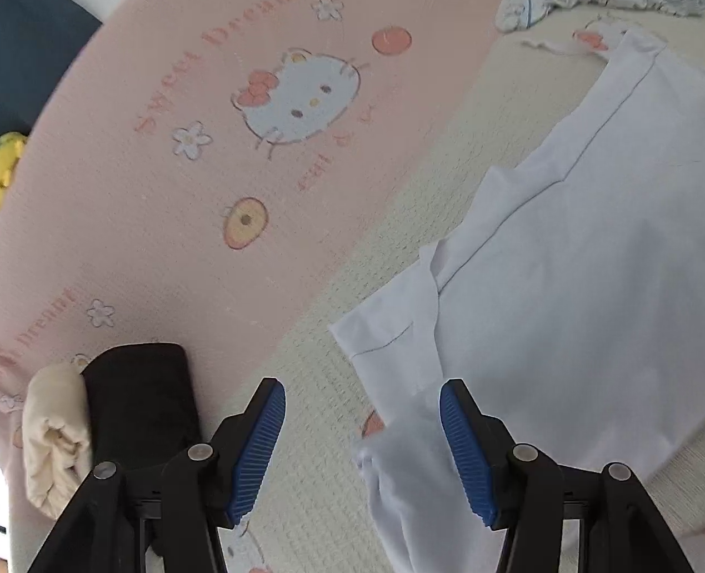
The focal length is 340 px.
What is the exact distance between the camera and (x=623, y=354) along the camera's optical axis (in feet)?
0.449

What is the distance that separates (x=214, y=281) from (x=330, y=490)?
312 millimetres

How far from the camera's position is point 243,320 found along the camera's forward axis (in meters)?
0.384

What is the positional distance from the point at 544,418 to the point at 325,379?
175mm

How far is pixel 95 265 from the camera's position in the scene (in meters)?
0.419

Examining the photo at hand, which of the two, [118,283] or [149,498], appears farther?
[118,283]

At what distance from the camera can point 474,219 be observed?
0.789 feet

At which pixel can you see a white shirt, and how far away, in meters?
(616, 260), 0.158 meters

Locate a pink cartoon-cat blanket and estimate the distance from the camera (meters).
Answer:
[199,138], 0.402 meters

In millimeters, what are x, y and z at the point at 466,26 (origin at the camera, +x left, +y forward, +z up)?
(-160, 367, 376)

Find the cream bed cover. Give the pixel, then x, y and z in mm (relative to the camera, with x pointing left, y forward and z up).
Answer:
(310, 416), at (35, 265, -106)

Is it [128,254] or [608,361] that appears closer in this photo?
[608,361]

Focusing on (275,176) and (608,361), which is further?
(275,176)

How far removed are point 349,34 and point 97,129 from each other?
1.254ft

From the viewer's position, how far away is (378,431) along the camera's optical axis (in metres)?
0.220

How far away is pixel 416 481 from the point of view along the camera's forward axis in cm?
17.1

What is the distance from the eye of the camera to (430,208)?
0.926 feet

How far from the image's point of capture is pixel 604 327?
150mm

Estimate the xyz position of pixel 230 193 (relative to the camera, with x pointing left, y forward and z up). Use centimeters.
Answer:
(16.0, 42.0, 12.2)

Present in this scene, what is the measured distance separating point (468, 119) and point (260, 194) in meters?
0.264
